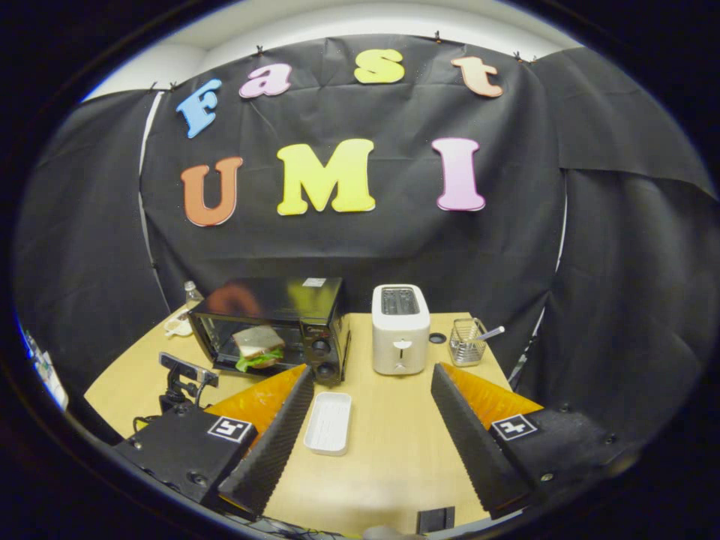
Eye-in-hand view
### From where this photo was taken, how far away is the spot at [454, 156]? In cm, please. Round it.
69 centimetres

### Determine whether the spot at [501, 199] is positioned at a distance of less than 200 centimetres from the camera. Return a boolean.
True

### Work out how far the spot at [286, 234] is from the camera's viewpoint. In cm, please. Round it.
83 centimetres

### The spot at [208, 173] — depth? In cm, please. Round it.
77 centimetres

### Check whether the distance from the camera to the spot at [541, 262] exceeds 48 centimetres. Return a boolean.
True

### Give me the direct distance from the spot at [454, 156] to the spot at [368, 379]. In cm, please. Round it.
80 centimetres

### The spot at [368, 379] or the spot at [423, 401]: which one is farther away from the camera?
The spot at [368, 379]

